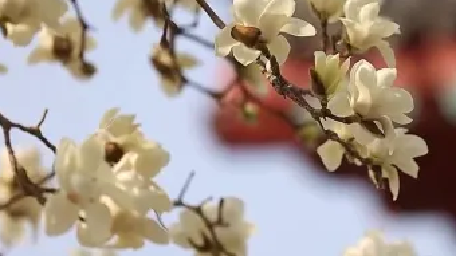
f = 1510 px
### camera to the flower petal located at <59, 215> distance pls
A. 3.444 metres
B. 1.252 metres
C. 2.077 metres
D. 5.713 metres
B

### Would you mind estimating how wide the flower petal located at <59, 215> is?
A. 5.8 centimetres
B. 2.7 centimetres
B

